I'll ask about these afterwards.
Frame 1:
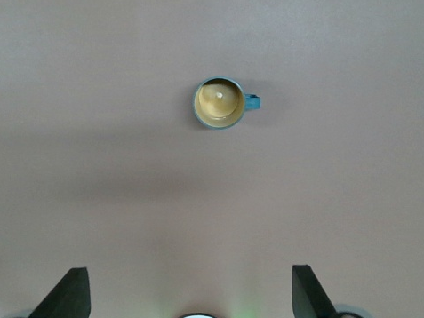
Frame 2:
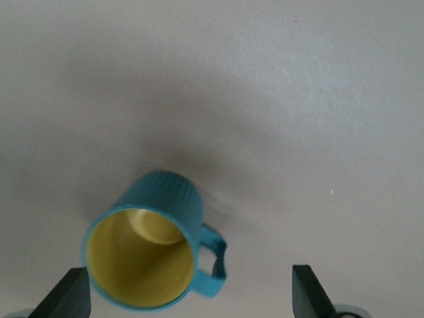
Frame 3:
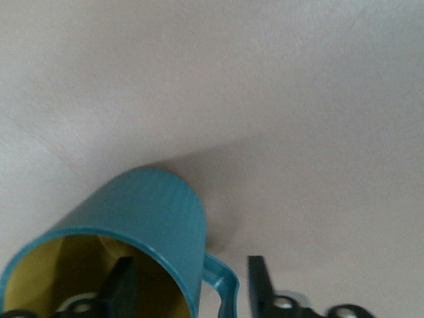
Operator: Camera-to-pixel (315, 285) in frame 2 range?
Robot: ~0.130 m
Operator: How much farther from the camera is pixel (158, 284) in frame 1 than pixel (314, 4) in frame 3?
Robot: 0.527 m
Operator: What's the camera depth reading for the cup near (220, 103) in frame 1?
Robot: ~0.614 m
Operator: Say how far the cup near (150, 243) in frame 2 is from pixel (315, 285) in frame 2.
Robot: ~0.222 m
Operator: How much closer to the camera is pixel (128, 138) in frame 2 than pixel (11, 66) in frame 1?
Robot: 0.303 m
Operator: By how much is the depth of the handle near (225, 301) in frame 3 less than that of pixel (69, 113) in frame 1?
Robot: 0.439 m
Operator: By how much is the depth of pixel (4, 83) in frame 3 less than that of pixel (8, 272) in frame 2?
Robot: 0.142 m
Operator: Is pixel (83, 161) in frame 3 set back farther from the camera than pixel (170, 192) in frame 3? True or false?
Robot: true
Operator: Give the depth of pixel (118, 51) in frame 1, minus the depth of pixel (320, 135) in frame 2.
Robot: 0.302 m
